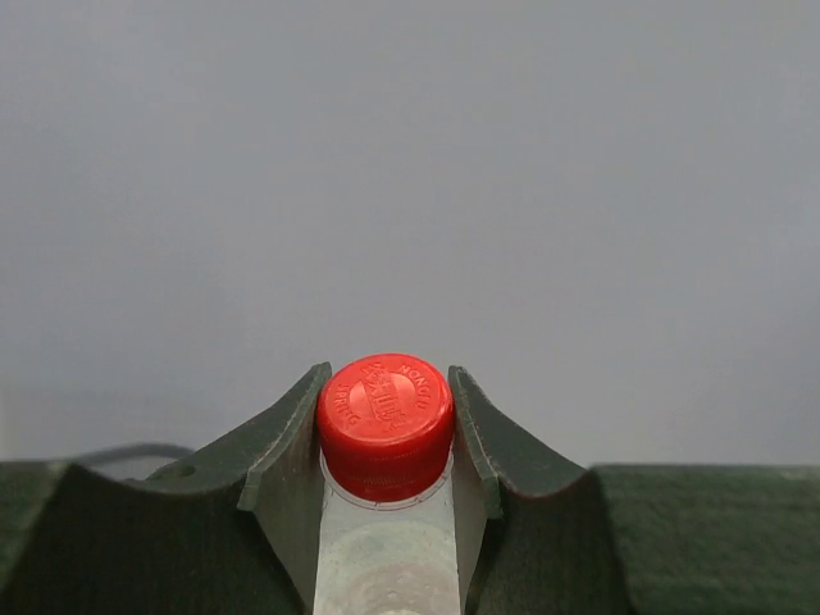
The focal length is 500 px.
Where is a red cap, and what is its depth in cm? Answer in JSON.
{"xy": [385, 420], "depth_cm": 11.2}
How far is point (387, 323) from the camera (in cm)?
63.4
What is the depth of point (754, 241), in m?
0.61
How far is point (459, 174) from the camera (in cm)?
56.1
